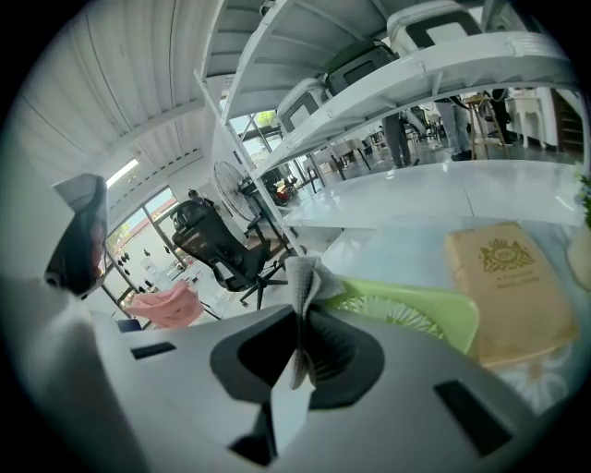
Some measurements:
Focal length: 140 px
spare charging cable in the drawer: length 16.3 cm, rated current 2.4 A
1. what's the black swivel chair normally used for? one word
Sitting
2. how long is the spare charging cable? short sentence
The spare charging cable is 16.3 cm long.
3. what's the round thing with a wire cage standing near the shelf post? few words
An electric fan
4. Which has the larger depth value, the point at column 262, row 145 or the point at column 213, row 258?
The point at column 262, row 145.
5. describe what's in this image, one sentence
A fisheye view of a gripper holding a grey cloth over a table with a green basket and a tan crest-printed item, with white shelving, a fan and a black chair behind.
